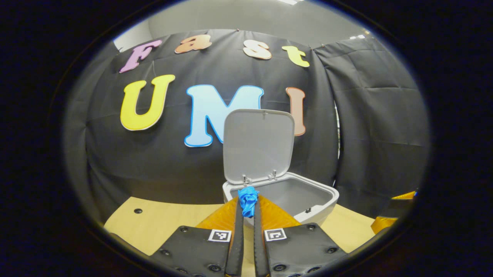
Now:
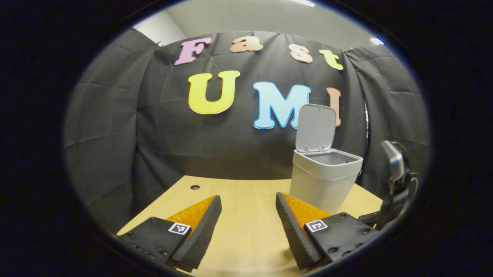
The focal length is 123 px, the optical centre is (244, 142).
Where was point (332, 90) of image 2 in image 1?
[293, 90]
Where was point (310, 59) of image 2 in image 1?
[268, 55]
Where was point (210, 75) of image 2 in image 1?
[144, 82]
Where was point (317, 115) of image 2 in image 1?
[261, 124]
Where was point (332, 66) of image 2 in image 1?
[295, 63]
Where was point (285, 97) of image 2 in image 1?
[227, 103]
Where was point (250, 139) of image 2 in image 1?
[183, 160]
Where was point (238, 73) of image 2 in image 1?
[172, 77]
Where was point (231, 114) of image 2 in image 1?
[162, 129]
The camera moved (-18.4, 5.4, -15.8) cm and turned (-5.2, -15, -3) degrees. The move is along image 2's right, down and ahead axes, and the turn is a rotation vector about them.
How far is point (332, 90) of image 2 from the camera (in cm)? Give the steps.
In image 1: (293, 90)
Lens distortion: too large to triangulate
Depth ≈ 68.7 cm
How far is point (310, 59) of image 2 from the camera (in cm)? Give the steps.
In image 1: (268, 55)
Lens distortion: too large to triangulate
Depth ≈ 66.3 cm
